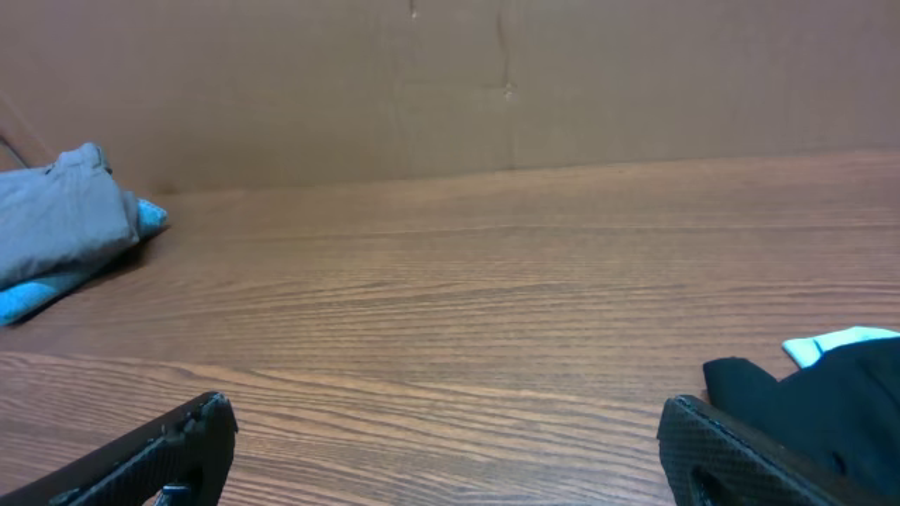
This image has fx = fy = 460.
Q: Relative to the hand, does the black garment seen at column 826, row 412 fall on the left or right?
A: right
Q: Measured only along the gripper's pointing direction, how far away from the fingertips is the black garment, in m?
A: approximately 0.111 metres
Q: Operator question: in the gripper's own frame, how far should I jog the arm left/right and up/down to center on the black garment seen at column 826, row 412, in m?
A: 0.200 metres to the right; 0.105 metres down
